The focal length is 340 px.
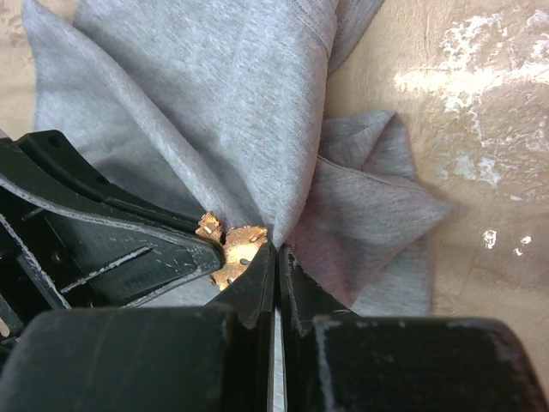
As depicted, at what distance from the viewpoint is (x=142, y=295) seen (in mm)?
169

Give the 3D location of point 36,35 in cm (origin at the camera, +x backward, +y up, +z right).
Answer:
(-22.6, 11.9, -16.6)

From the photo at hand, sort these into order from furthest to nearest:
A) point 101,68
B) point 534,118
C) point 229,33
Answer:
point 101,68, point 229,33, point 534,118

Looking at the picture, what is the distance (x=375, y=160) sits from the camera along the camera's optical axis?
176 millimetres

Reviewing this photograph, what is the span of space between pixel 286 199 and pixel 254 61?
3.04 inches

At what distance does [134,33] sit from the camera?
0.217 metres

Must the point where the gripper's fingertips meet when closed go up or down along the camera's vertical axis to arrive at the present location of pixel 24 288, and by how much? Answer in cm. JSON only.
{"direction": "down", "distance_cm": 2.0}

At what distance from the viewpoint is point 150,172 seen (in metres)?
0.236

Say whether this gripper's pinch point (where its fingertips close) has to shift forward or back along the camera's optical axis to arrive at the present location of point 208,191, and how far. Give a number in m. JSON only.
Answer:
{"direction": "forward", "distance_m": 0.025}

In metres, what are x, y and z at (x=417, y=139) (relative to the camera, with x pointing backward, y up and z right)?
(-0.167, 0.036, 0.068)

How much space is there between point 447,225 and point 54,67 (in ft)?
0.913

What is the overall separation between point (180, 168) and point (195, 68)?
0.226 ft

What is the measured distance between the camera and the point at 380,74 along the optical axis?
16.7 cm

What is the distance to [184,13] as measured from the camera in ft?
0.657

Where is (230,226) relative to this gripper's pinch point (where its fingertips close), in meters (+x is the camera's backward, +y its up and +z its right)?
(-0.019, 0.010, -0.024)

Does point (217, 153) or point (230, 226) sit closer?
point (230, 226)

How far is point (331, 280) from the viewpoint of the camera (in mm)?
181

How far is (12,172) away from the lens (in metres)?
0.152

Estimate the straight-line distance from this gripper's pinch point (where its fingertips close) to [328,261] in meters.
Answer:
0.042

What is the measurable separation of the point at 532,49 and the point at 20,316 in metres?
0.257

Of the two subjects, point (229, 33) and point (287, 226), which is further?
point (229, 33)

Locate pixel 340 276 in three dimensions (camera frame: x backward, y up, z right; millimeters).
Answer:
(-183, -35, 32)

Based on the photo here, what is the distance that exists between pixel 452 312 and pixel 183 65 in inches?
8.36

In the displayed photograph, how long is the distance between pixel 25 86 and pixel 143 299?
236mm

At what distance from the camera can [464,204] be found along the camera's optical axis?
16.5 centimetres

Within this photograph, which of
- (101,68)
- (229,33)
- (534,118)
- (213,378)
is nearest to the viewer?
(213,378)

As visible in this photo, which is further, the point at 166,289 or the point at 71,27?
the point at 71,27
